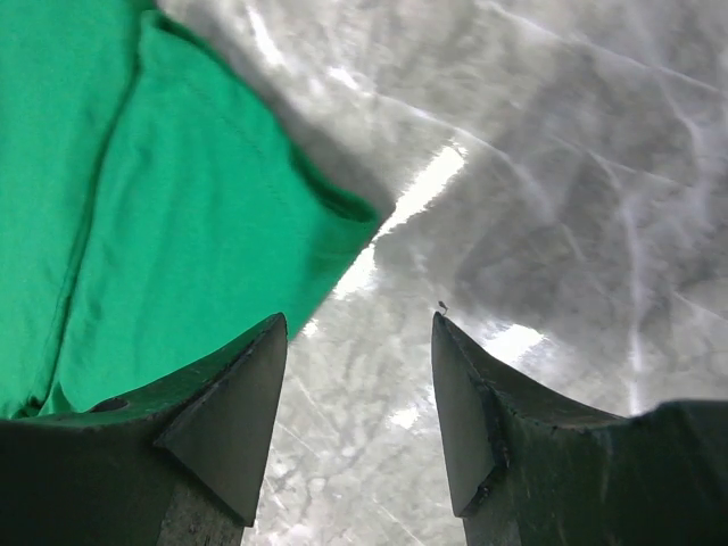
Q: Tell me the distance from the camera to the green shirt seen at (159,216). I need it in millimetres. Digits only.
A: 207
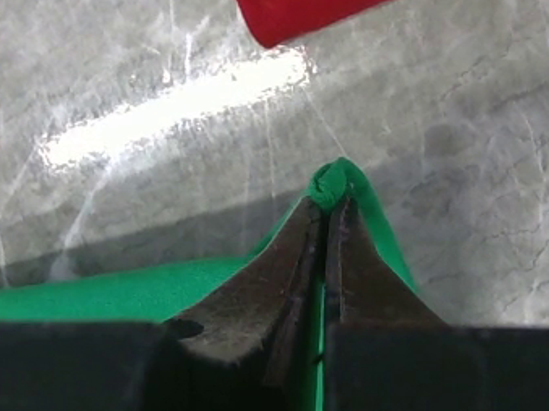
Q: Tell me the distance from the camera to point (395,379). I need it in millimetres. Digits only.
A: 32
